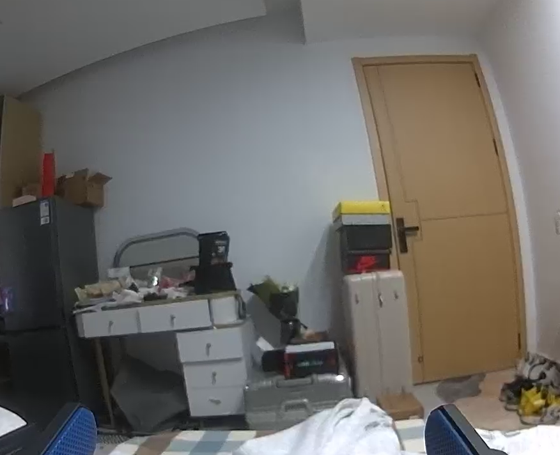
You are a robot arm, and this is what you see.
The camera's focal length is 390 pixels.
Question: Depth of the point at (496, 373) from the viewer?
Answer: approximately 2.10 m

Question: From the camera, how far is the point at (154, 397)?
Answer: approximately 1.92 m

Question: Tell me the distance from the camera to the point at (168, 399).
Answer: approximately 1.91 m

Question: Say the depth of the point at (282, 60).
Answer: approximately 2.49 m

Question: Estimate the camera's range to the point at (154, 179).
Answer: approximately 2.45 m

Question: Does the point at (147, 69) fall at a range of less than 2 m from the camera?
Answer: no

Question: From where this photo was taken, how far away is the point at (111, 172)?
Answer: approximately 2.49 m

